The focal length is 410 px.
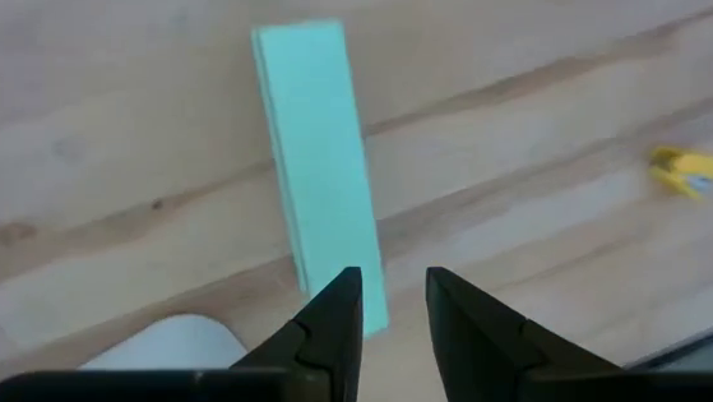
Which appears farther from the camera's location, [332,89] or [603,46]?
[603,46]

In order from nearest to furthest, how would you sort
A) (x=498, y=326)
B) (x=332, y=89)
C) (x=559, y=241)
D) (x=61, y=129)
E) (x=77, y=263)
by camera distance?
(x=498, y=326)
(x=332, y=89)
(x=61, y=129)
(x=77, y=263)
(x=559, y=241)

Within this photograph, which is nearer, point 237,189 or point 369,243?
point 369,243

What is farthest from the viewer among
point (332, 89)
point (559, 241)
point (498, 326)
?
point (559, 241)

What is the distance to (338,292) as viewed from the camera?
3.40 inches

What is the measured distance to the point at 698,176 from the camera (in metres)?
0.225

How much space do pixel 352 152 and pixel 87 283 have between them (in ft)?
0.457

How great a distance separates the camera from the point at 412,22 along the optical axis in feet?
0.576

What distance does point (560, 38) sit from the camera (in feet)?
0.634

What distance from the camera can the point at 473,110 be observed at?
7.75 inches

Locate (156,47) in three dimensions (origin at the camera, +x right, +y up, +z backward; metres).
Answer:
(-0.077, 0.058, -0.157)

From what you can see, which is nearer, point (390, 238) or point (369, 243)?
point (369, 243)

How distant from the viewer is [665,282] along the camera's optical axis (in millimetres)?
275

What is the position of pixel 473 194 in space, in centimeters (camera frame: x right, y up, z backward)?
(6.1, 0.3, -21.4)

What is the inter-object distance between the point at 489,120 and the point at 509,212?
0.177 ft

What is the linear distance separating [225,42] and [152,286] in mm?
116

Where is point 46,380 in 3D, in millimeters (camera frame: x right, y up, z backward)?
(-27, -16, -35)

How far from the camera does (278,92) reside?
13.7 centimetres

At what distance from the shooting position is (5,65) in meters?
0.149

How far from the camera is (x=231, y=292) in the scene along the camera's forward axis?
204mm

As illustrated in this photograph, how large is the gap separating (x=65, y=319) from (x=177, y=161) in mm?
95

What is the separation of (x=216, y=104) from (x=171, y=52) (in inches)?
0.97

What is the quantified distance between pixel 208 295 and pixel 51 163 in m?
0.087
